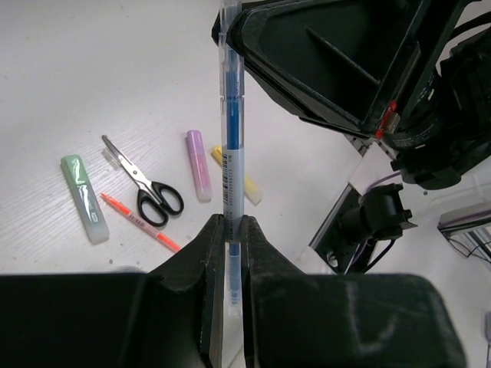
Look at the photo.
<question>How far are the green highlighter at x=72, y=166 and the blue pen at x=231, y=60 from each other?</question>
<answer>Roughly 0.343 meters.</answer>
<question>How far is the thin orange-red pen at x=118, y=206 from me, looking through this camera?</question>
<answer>Roughly 0.399 meters.</answer>
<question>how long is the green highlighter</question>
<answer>Roughly 0.119 meters.</answer>
